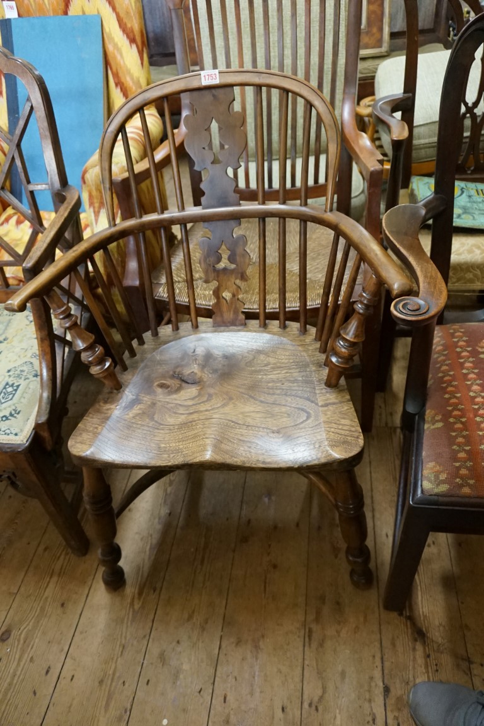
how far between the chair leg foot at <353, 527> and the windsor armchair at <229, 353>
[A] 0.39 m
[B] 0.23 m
A
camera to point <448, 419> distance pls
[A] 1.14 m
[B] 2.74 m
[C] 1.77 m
A
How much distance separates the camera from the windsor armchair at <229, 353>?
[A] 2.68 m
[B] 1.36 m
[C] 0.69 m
B
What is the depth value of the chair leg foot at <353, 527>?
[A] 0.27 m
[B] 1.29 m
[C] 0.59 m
B
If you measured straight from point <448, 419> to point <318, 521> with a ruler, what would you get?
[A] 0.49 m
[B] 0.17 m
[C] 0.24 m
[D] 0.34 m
A
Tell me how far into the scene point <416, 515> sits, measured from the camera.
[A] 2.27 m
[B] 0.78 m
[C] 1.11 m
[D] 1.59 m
C
